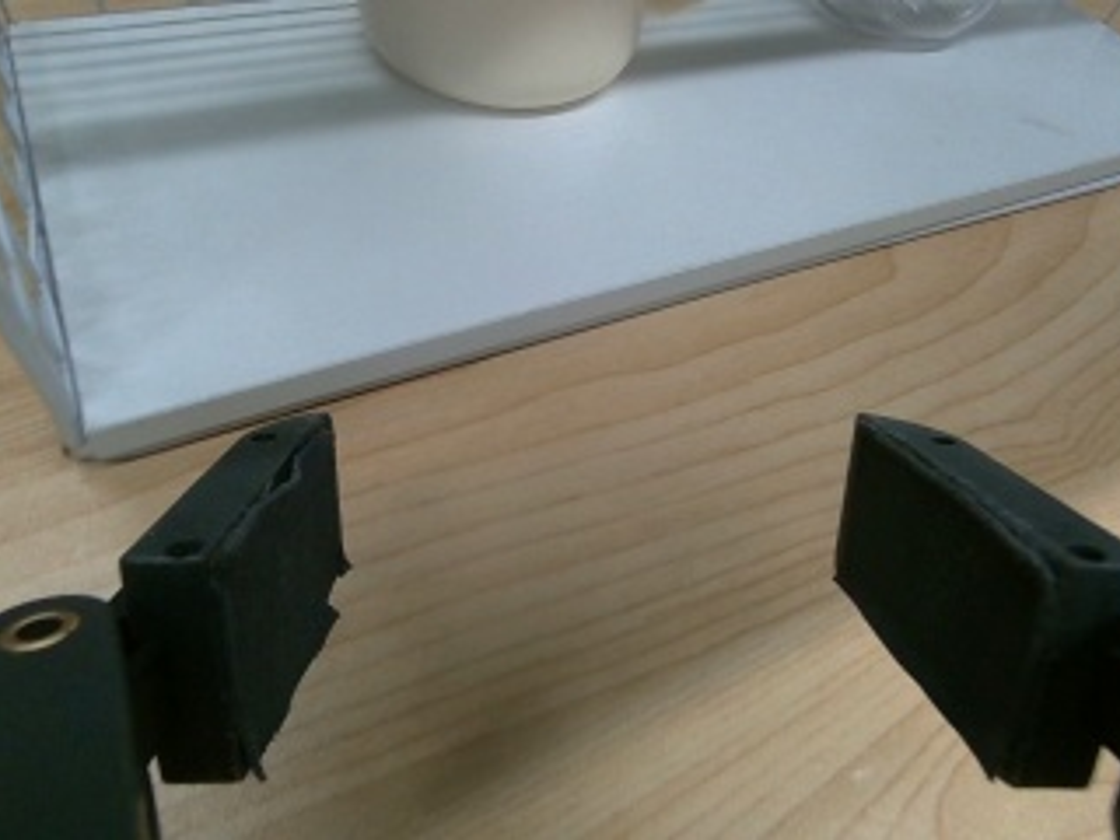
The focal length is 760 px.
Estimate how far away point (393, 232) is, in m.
0.184
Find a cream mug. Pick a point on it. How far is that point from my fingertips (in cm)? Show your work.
Where the fingertips would meet: at (579, 470), depth ≈ 11.4 cm
Cream mug: at (509, 43), depth ≈ 19.9 cm
Ahead = object depth - fingertip depth = 19.9 - 11.4 = 8.5 cm
Right of the fingertips ≈ -1.1 cm
Down from the fingertips ≈ -10.7 cm
Distance = √(ahead² + right² + down²) = √(8.5² + (-1.1)² + (-10.7)²) = 13.7 cm
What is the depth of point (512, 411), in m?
0.177
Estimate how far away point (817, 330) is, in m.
0.205
